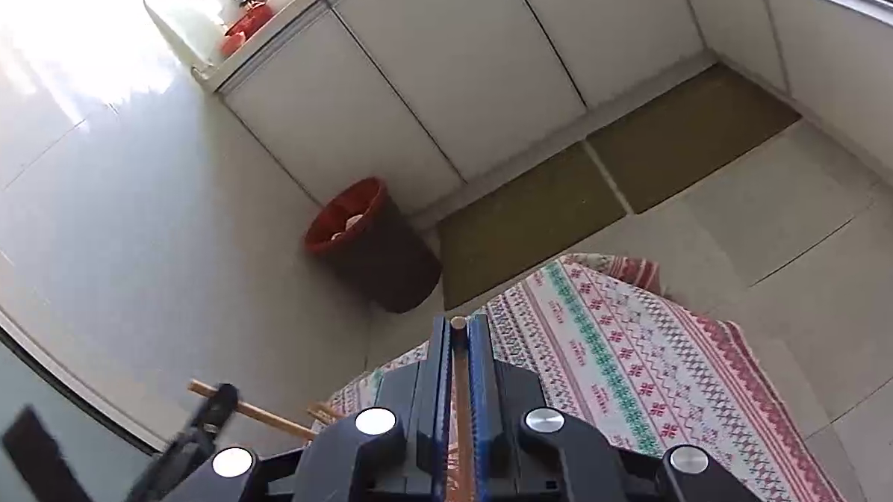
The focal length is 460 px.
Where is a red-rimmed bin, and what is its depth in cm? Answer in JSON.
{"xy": [375, 252], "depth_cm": 109.2}
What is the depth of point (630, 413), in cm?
41.9
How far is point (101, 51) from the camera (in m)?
0.739
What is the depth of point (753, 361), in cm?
39.9
